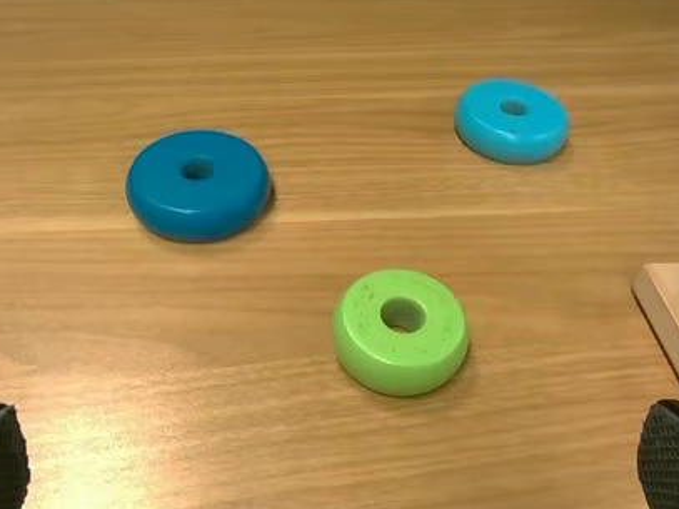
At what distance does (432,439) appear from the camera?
23.7 centimetres

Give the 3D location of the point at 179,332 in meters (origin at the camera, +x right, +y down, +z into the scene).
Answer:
(-0.064, 0.031, 0.261)

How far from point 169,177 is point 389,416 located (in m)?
0.15

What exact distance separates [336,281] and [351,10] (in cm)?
27.1

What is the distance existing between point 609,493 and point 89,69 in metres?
0.36

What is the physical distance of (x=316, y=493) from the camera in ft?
0.72

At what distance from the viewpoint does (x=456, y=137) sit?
0.37 metres

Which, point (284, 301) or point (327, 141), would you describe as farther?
point (327, 141)

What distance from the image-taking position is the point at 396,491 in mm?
223

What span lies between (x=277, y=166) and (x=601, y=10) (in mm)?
326

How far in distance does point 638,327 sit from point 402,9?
12.16 inches

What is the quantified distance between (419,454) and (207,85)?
0.845 feet

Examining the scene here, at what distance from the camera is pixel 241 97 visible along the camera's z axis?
0.38 m

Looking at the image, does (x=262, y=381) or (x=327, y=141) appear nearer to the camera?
(x=262, y=381)

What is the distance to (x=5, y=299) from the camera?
0.27m

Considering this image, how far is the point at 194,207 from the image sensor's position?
0.938 ft

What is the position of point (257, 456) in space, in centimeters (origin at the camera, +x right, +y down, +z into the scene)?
(-2.8, 6.9, 22.7)

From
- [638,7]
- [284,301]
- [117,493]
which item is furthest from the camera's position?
[638,7]

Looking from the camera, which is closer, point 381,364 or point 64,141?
point 381,364

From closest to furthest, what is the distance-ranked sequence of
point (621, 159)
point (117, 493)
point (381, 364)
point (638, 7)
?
point (117, 493)
point (381, 364)
point (621, 159)
point (638, 7)

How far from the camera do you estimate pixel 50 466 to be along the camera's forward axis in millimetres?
220

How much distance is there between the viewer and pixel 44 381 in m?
0.24

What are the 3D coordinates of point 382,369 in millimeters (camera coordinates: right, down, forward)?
(15, 41, 238)
